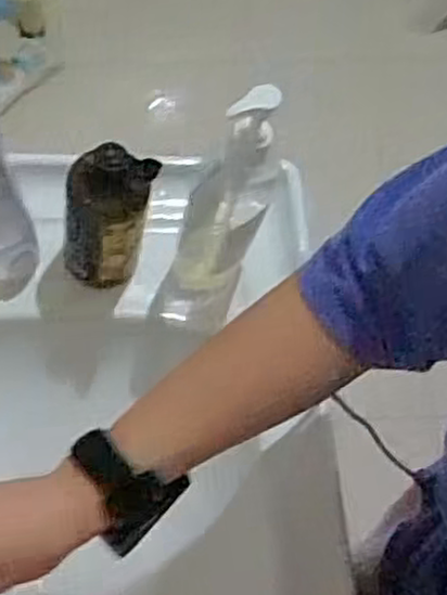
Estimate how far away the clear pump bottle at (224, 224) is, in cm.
61.8
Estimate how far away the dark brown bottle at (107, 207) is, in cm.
63.7
